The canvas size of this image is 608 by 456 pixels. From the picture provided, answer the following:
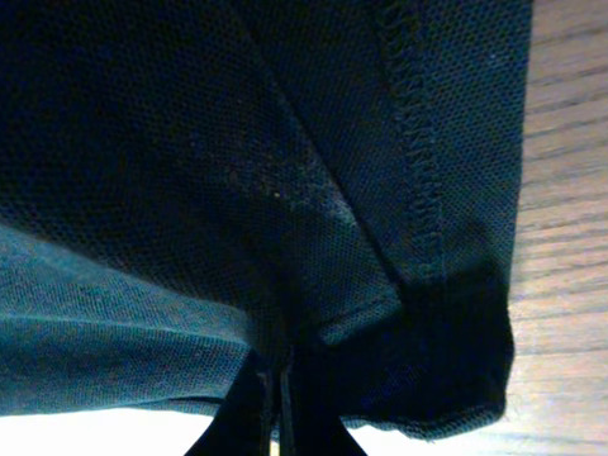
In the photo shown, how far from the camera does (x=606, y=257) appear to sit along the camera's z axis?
3.54 inches

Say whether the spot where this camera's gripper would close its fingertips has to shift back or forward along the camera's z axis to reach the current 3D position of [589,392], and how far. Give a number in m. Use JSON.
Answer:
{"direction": "forward", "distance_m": 0.034}

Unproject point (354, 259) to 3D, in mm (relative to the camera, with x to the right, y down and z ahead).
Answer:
(11, 7, 91)

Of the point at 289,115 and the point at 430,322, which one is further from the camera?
the point at 430,322

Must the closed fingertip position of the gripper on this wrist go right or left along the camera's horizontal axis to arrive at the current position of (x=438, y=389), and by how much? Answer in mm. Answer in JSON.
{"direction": "right", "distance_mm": 38}

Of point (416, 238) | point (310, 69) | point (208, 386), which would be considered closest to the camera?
point (310, 69)

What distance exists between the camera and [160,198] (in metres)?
0.077

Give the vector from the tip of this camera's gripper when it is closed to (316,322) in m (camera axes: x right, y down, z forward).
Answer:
(0.010, -0.011, 0.007)

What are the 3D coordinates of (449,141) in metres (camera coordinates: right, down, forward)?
(0.025, -0.015, 0.071)

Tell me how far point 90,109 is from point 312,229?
0.155 feet

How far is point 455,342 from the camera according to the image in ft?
0.323

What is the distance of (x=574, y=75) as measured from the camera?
0.210 feet

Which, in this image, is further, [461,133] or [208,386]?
[208,386]

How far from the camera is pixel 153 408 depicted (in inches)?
5.81

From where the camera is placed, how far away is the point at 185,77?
6.5 centimetres

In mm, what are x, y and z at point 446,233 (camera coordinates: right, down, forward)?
(29, 1, 85)

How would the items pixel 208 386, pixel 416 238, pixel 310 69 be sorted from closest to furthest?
pixel 310 69 < pixel 416 238 < pixel 208 386

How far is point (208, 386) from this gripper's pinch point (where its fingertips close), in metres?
0.041

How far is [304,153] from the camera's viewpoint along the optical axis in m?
0.076

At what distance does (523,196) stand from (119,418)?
0.159 metres

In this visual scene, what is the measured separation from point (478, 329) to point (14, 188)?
9.9 cm

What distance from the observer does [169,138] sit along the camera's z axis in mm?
72

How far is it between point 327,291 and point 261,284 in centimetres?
1.6

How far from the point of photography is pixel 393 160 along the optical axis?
75 millimetres

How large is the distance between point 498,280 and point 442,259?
0.049 ft
